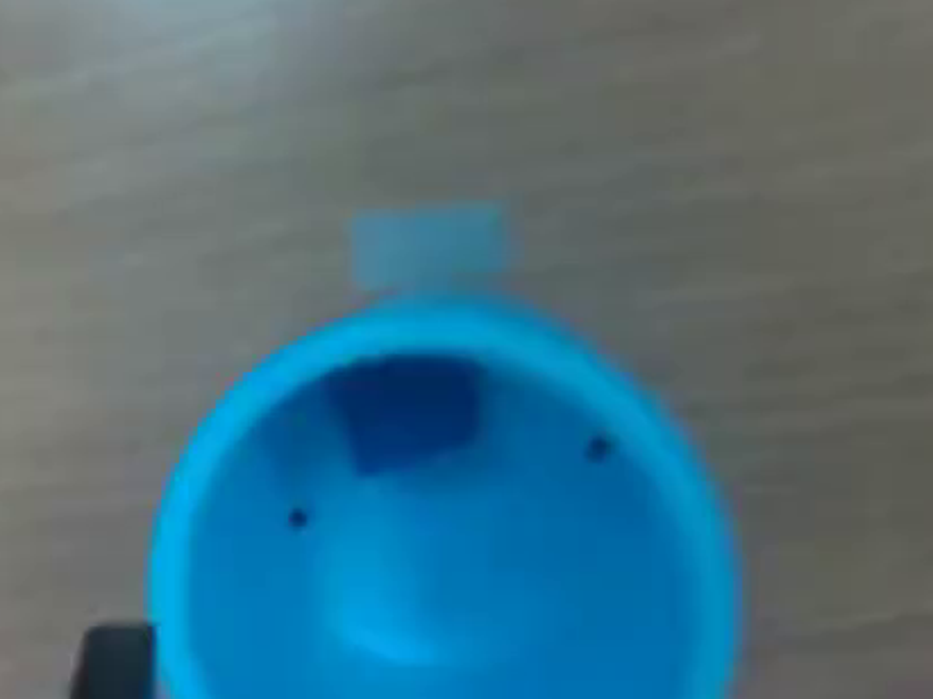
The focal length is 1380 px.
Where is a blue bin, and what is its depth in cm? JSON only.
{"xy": [439, 514], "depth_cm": 30.8}
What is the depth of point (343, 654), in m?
0.305
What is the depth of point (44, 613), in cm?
33.1
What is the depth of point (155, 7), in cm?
31.1
